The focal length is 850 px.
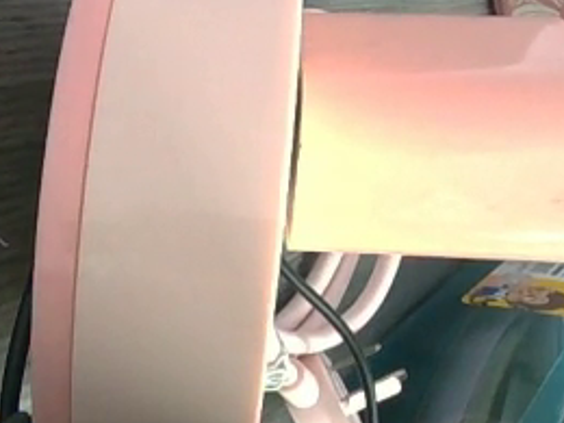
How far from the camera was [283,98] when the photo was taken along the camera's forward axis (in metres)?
0.098

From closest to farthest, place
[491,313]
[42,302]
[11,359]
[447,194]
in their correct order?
[42,302] < [447,194] < [11,359] < [491,313]

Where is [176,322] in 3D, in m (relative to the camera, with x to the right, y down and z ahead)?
(-0.012, 0.012, 0.094)

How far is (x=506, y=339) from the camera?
359 mm

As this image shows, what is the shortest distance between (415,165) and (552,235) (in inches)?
0.83

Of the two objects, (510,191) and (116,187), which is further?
(510,191)

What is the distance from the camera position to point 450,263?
1.432 ft

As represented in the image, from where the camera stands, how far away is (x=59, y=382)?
95mm

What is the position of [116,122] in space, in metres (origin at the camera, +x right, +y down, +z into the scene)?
(-0.018, -0.010, 0.094)

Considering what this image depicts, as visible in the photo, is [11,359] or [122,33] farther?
[11,359]

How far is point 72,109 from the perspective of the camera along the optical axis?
9.5 centimetres

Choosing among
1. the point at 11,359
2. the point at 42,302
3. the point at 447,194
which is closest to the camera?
the point at 42,302

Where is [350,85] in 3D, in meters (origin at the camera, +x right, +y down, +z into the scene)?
(0.008, -0.016, 0.115)

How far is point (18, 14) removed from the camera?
0.505 ft

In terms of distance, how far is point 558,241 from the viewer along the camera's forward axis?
0.119m

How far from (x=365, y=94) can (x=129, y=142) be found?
35mm

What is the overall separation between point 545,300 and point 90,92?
1.055 feet

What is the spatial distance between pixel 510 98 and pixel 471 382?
245mm

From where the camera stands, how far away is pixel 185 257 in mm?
93

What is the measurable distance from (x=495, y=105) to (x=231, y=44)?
0.037 m

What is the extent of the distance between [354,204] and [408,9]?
21.7cm

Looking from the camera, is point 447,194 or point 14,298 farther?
point 14,298

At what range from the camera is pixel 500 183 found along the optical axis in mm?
115
